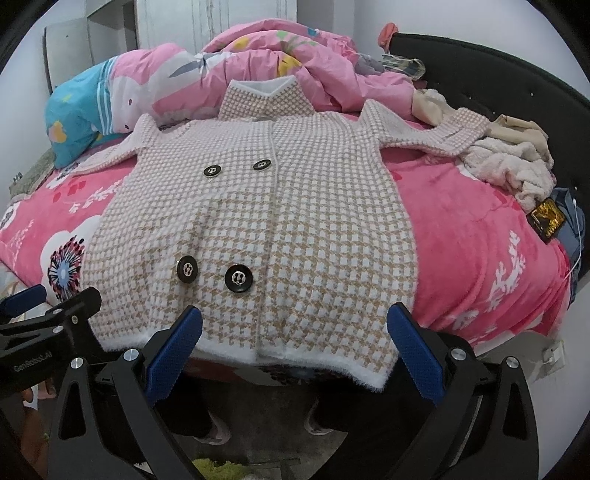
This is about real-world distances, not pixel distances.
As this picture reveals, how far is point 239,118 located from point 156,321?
0.500m

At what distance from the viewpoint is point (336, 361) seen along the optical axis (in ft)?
0.674

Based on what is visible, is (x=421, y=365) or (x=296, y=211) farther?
(x=296, y=211)

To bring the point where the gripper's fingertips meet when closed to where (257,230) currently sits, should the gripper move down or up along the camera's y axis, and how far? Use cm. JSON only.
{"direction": "up", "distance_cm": 5.0}

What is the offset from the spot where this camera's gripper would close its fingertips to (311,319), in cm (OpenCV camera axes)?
(1.6, 3.4, 7.6)

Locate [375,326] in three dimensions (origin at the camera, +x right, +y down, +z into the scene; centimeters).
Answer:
(7.7, 7.7, 19.3)

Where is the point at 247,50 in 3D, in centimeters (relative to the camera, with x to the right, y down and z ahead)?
(-13.2, -56.5, 47.8)

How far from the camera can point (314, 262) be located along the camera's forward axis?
0.218 meters

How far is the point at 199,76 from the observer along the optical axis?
1.453 ft

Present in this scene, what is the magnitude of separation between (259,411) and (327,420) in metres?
0.259

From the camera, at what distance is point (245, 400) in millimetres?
541

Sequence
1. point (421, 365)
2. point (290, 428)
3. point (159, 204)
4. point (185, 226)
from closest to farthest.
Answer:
point (421, 365), point (185, 226), point (159, 204), point (290, 428)

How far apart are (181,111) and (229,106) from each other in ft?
0.559

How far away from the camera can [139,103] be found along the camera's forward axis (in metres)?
0.458

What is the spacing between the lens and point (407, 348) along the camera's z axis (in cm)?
8.4

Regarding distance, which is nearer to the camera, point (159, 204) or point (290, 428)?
point (159, 204)

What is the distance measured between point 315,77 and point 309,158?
1.168 feet

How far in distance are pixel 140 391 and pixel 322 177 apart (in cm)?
30.9

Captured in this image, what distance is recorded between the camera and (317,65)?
47.3cm

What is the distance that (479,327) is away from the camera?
8.64 inches

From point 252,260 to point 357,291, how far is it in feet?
0.349

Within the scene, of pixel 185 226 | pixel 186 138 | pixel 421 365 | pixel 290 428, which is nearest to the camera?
pixel 421 365

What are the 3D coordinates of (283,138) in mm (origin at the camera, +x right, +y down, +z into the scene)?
(-17, -200, 400)

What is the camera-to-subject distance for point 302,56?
1.548 feet

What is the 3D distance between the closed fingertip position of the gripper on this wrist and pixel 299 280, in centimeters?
8.5

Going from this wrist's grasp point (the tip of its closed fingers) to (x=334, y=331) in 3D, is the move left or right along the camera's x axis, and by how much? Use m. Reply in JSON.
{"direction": "right", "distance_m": 0.039}

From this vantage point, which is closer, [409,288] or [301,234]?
[409,288]
